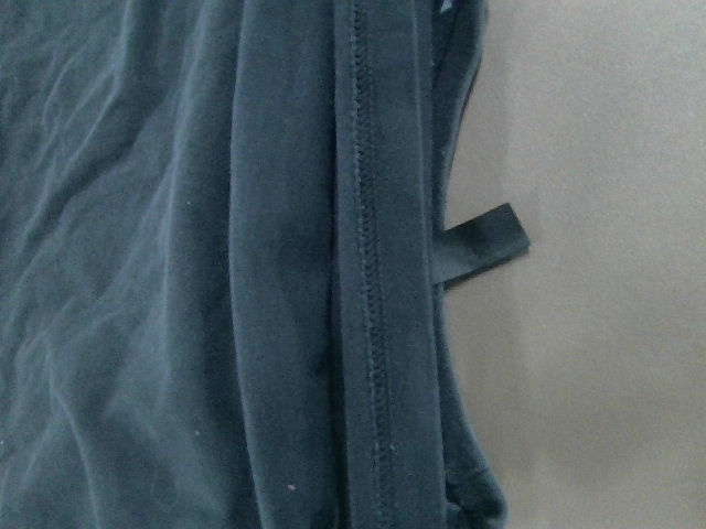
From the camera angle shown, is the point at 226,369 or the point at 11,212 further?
the point at 11,212

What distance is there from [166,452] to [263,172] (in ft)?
0.35

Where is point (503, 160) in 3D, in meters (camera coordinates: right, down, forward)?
(0.049, -0.034, 0.167)

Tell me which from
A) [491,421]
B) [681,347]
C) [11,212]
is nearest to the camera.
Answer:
[681,347]

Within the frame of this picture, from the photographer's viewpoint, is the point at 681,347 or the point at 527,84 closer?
the point at 681,347

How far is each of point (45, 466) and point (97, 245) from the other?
102mm

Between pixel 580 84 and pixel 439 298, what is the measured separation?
0.261 feet

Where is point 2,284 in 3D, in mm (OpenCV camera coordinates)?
(-199, 13, 287)

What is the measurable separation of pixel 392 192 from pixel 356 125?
0.97 inches

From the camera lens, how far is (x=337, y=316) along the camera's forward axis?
0.16m

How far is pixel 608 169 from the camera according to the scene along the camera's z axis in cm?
15.2

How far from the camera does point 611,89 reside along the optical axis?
153 mm

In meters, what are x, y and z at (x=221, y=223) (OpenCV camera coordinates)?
(-0.050, -0.015, 0.192)

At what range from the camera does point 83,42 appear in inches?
10.50

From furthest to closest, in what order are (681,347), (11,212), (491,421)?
(11,212) → (491,421) → (681,347)

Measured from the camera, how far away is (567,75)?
0.16m

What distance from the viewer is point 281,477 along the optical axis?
0.15 m

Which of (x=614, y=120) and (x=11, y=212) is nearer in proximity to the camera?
(x=614, y=120)

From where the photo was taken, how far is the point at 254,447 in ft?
0.51

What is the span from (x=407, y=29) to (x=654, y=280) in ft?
0.35

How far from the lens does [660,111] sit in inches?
5.82

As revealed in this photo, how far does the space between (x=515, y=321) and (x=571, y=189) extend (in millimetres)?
44

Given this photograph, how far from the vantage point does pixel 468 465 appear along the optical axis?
0.499ft
